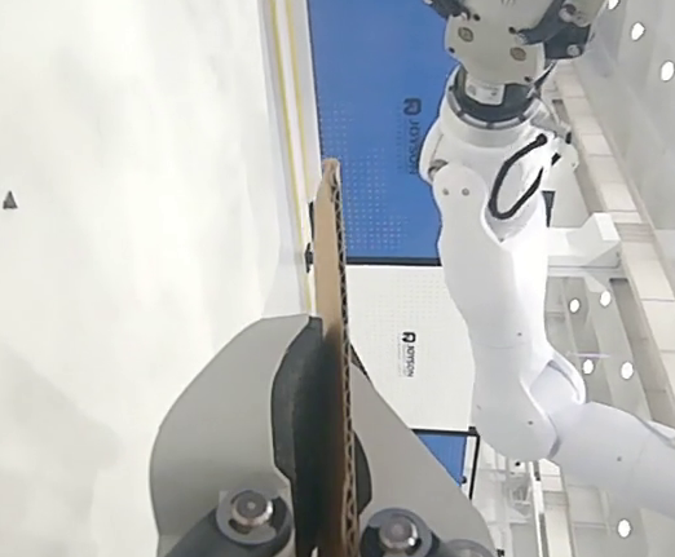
From the viewpoint, the point at x=620, y=344 is farther than the point at x=577, y=429 by approximately 576 centimeters.
A string stretched from the point at x=521, y=396 to the point at x=74, y=163 would measure 52 centimeters.
Along the camera's viewing axis, the point at x=145, y=118 is 37 centimeters out.
The camera's distance to the point at x=74, y=163 comes out to 30 centimeters.
